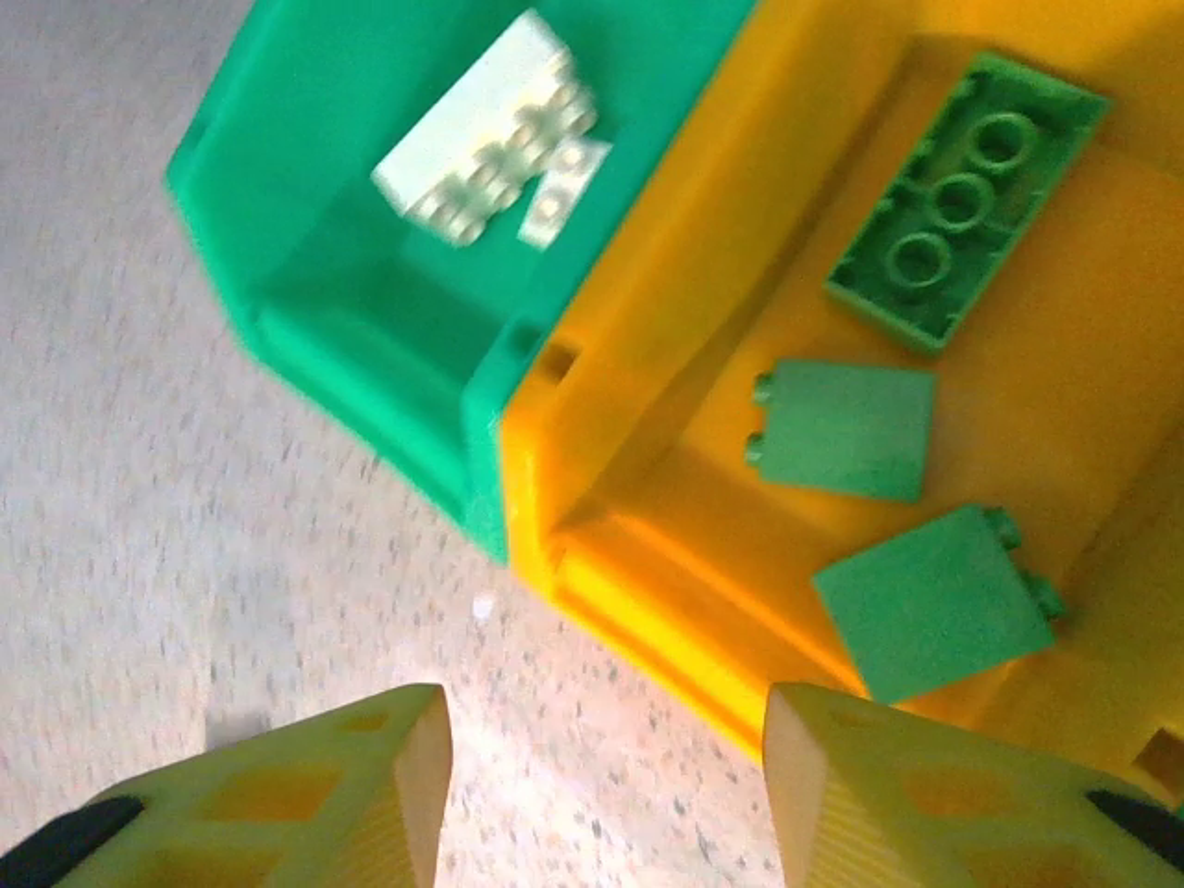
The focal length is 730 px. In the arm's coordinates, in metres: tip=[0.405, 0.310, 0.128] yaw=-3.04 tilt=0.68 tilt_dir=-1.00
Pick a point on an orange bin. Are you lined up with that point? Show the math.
Orange bin: pixel (648, 528)
Where the gripper would land if lowered straight down: (715, 648)
Error right in the image ~ -0.024 m
Error up in the image ~ 0.028 m
Image right, in the arm's axes = (cos(yaw), sin(yaw)) = (cos(-3.04), sin(-3.04)) = (-0.995, -0.101)
Image up, in the arm's axes = (-sin(yaw), cos(yaw)) = (0.101, -0.995)
Move = error right * image right + error up * image up = -0.024 * (-0.995, -0.101) + 0.028 * (0.101, -0.995) = (0.027, -0.025) m
Goal = tip + move = (0.405, 0.310) + (0.027, -0.025) = (0.432, 0.285) m
Length of the move = sqrt(0.027**2 + (-0.025)**2) = 0.037 m
Lined up (within 0.02 m)? 0.037 >= 0.02, so no
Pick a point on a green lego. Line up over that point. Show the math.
Green lego: pixel (975, 180)
Where the gripper would land if lowered straight down: (715, 648)
Error right in the image ~ 0.061 m
Error up in the image ~ 0.106 m
Image right, in the arm's axes = (cos(yaw), sin(yaw)) = (cos(-3.04), sin(-3.04)) = (-0.995, -0.101)
Image up, in the arm's axes = (-sin(yaw), cos(yaw)) = (0.101, -0.995)
Move = error right * image right + error up * image up = 0.061 * (-0.995, -0.101) + 0.106 * (0.101, -0.995) = (-0.050, -0.112) m
Goal = tip + move = (0.405, 0.310) + (-0.050, -0.112) = (0.355, 0.198) m
Length of the move = sqrt((-0.050)**2 + (-0.112)**2) = 0.123 m
Lined up to begin with (within 0.02 m)? 0.123 >= 0.02, so no
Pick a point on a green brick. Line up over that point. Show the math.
Green brick: pixel (844, 426)
Where the gripper would land if lowered straight down: (715, 648)
Error right in the image ~ 0.029 m
Error up in the image ~ 0.051 m
Image right, in the arm's axes = (cos(yaw), sin(yaw)) = (cos(-3.04), sin(-3.04)) = (-0.995, -0.101)
Image up, in the arm's axes = (-sin(yaw), cos(yaw)) = (0.101, -0.995)
Move = error right * image right + error up * image up = 0.029 * (-0.995, -0.101) + 0.051 * (0.101, -0.995) = (-0.024, -0.054) m
Goal = tip + move = (0.405, 0.310) + (-0.024, -0.054) = (0.381, 0.256) m
Length of the move = sqrt((-0.024)**2 + (-0.054)**2) = 0.059 m
Lined up to begin with (within 0.02 m)? 0.059 >= 0.02, so no
